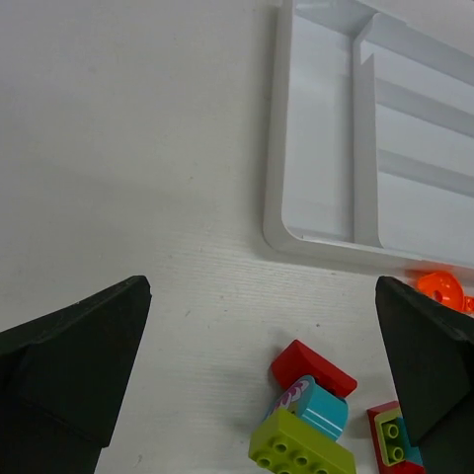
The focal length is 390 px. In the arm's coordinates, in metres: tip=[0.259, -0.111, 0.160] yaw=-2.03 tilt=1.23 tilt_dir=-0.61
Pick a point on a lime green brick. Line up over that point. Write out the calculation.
Lime green brick: pixel (285, 446)
Where the gripper would land: (195, 324)
Error right in the image ~ 0.048 m
Error up in the image ~ -0.077 m
Image right, in the arm's axes = (cos(yaw), sin(yaw)) = (cos(-2.03), sin(-2.03)) = (-0.443, -0.896)
Image up, in the arm's axes = (-sin(yaw), cos(yaw)) = (0.896, -0.443)
Move = error right * image right + error up * image up = 0.048 * (-0.443, -0.896) + (-0.077) * (0.896, -0.443) = (-0.090, -0.009) m
New position = tip + move = (0.259, -0.111) + (-0.090, -0.009) = (0.169, -0.120) m
Distance to move = sqrt((-0.090)**2 + (-0.009)**2) = 0.090 m
Lined up to begin with (within 0.02 m)? 0.090 >= 0.02, so no
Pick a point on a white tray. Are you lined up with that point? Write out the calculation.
White tray: pixel (452, 190)
Where the gripper would land: (195, 324)
Error right in the image ~ 0.271 m
Error up in the image ~ 0.153 m
Image right, in the arm's axes = (cos(yaw), sin(yaw)) = (cos(-2.03), sin(-2.03)) = (-0.443, -0.896)
Image up, in the arm's axes = (-sin(yaw), cos(yaw)) = (0.896, -0.443)
Move = error right * image right + error up * image up = 0.271 * (-0.443, -0.896) + 0.153 * (0.896, -0.443) = (0.017, -0.311) m
New position = tip + move = (0.259, -0.111) + (0.017, -0.311) = (0.276, -0.422) m
Distance to move = sqrt(0.017**2 + (-0.311)**2) = 0.311 m
Lined up (within 0.02 m)? 0.311 >= 0.02, so no
